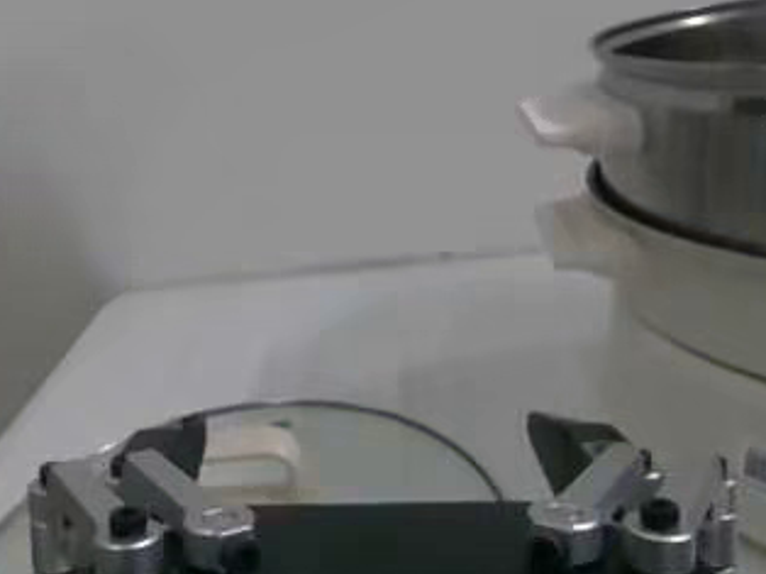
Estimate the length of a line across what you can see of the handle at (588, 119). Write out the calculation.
Actual size ≈ 4.8 cm
Endpoints: (529, 124), (638, 116)
Apparent size = √((638 − 529)² + (124 − 116)²) = 109 px
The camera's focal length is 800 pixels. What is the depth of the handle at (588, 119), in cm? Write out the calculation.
Distance = focal length × actual size / apparent size = 800 × 4.8 / 109 = 35.2 cm
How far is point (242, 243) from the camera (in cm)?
75.2
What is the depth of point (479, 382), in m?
0.534
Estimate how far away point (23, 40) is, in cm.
70.0
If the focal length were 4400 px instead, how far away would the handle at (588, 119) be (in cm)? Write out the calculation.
Distance = focal length × actual size / apparent size = 4400 × 4.8 / 109 = 193.8 cm
